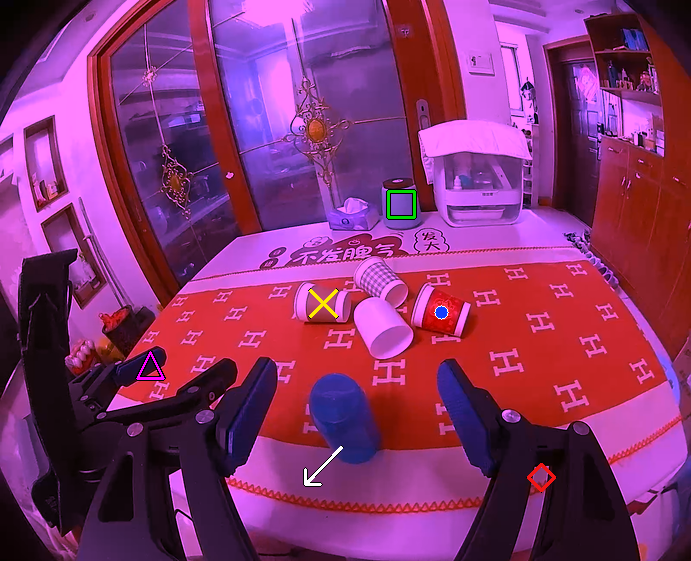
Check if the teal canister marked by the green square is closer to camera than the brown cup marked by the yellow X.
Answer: nope
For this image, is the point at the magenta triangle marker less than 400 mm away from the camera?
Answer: yep
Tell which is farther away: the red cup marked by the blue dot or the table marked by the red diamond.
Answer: the red cup
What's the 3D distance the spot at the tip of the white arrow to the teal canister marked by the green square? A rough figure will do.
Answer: 682 mm
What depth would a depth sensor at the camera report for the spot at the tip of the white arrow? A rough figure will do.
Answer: 249 mm
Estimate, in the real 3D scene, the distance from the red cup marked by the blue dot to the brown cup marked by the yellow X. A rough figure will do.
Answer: 192 mm
